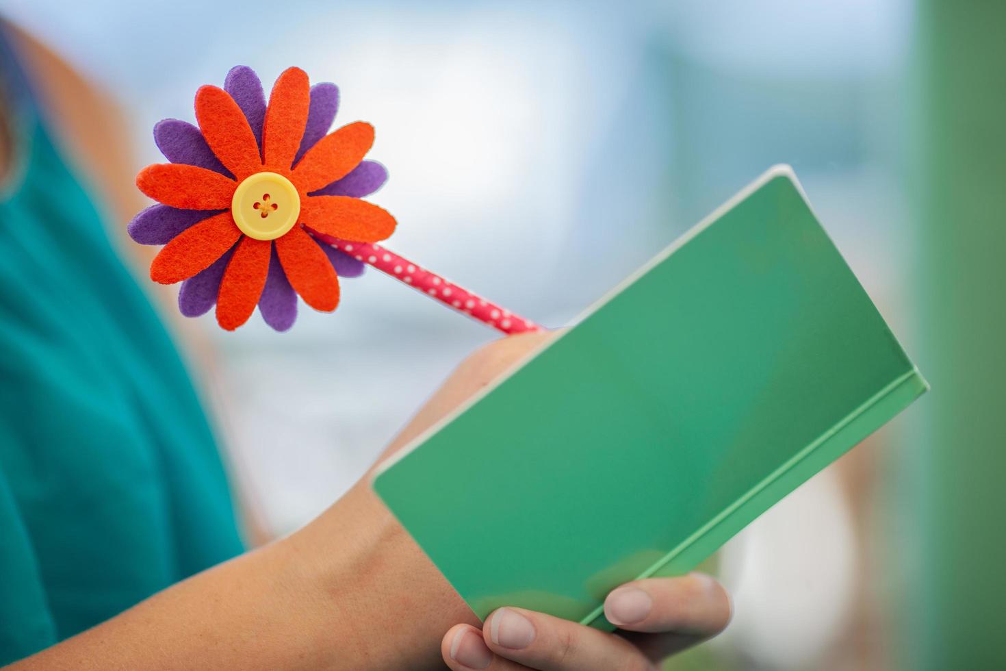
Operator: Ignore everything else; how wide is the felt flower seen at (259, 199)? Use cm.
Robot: Probably around 7.5 cm.
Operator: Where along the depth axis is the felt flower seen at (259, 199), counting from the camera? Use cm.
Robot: 31.1 cm from the camera.
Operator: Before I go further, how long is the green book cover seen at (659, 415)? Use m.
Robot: Looks like 0.133 m.
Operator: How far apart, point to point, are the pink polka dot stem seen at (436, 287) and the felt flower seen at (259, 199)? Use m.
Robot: That's roughly 0.059 m.
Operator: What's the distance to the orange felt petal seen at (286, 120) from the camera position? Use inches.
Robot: The camera is 12.2 in from the orange felt petal seen at (286, 120).
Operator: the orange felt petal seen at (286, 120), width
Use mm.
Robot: That'd be about 12 mm.
